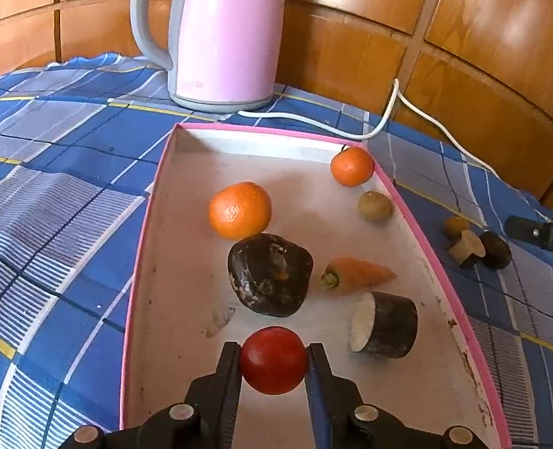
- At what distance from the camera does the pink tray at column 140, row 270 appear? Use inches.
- Roughly 5.9 in
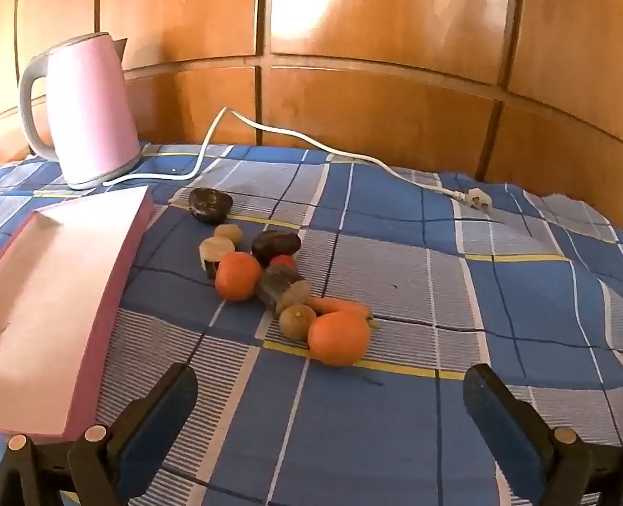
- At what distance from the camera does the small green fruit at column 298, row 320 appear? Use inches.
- Roughly 8.5 in
